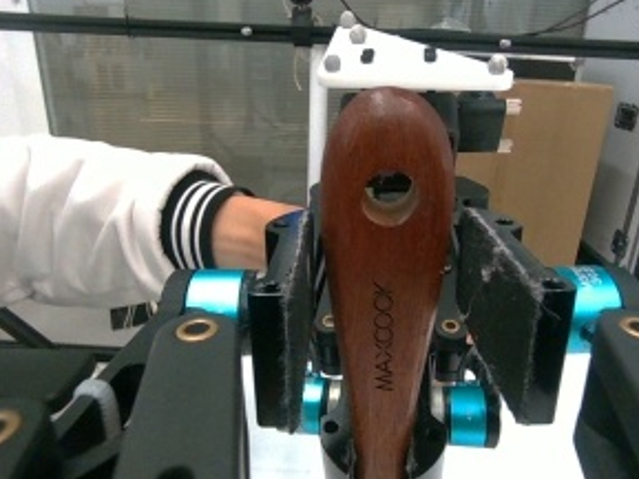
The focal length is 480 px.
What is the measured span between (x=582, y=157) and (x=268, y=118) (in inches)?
67.63

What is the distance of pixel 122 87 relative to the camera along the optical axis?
2722mm

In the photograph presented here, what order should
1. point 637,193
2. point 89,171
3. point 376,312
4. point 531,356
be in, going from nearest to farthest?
point 531,356 → point 376,312 → point 89,171 → point 637,193

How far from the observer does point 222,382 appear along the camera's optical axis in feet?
0.178

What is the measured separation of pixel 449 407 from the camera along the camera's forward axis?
0.412 feet

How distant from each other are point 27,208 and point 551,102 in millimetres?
1708

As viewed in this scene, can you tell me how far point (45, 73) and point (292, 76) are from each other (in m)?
1.362

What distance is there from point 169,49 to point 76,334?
166.2 centimetres

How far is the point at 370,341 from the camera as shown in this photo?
9.5 cm

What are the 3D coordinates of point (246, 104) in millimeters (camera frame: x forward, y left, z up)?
(2763, 417, 775)

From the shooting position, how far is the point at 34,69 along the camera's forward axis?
102.05 inches

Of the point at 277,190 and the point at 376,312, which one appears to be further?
the point at 277,190

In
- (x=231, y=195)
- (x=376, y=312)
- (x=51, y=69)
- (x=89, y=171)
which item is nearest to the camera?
(x=376, y=312)

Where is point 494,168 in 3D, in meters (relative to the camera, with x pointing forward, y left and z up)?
(1.732, -0.641, 0.260)

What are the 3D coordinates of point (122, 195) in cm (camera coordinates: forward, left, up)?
(32.6, 13.1, 3.0)

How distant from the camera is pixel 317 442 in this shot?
0.416 meters

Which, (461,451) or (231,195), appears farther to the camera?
(461,451)

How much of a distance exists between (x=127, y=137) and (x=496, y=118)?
2955 mm

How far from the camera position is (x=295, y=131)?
2.824 meters

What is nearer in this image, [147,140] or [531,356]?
[531,356]

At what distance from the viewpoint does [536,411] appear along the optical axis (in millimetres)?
73

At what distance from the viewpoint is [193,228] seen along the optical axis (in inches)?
11.65
